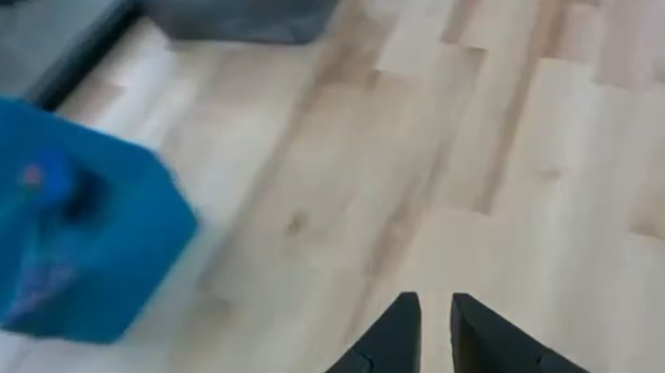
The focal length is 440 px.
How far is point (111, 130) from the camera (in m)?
0.385
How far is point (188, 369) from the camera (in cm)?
27.6
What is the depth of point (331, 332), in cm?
27.4
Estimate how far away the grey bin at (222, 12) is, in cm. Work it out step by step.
True span ~ 17.6 cm
Edges: (147, 14), (331, 14)
Span in pixels = 331 - 147 = 184 px
Distance = focal length * true span / span in pixels = 440 * 17.6 / 184 = 42.1 cm
